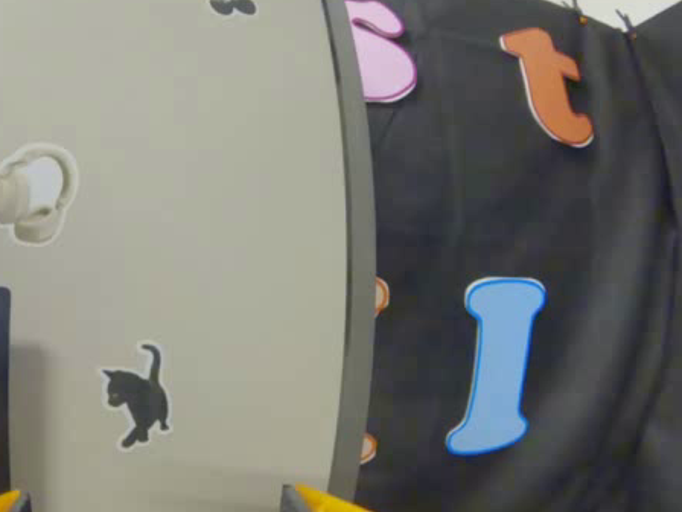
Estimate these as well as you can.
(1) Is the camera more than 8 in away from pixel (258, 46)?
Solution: yes
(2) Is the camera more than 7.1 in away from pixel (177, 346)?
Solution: yes
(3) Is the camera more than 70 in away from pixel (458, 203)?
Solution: no
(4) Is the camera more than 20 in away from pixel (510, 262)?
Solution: yes
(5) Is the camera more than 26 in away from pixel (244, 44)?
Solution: no
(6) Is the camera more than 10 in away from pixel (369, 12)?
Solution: yes
